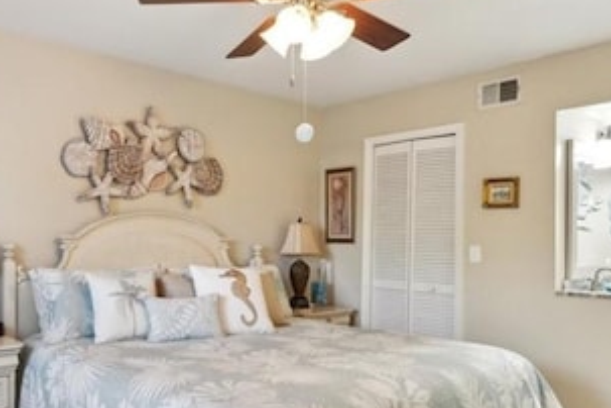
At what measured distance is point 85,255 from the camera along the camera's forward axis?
355 cm

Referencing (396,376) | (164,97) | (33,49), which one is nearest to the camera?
(396,376)

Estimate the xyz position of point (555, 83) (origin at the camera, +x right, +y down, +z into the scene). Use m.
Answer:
(1.60, -0.76, 4.01)

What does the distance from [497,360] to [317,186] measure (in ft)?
9.03

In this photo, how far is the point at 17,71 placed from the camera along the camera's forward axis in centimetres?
337

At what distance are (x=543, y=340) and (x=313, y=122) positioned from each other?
8.80ft

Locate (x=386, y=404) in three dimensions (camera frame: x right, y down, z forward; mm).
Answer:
(301, 794, 2192)

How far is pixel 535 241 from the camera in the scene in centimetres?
402

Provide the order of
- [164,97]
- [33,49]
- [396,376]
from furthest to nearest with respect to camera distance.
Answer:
[164,97], [33,49], [396,376]

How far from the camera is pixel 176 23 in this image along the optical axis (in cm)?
327

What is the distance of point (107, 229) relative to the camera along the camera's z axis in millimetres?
3696

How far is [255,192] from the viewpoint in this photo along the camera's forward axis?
4.79 meters

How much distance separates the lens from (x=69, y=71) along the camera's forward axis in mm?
3621

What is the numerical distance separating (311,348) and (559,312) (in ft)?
6.10

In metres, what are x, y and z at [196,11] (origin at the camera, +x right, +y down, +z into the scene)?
(-0.62, -1.05, 3.11)

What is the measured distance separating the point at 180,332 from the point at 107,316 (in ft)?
1.41

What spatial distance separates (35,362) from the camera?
2.83 m

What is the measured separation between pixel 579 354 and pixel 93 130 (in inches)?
139

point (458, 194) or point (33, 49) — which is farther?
point (458, 194)

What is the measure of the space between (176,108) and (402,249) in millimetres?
2158

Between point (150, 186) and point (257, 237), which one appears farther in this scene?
point (257, 237)

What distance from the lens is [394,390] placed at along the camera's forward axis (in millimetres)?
2297
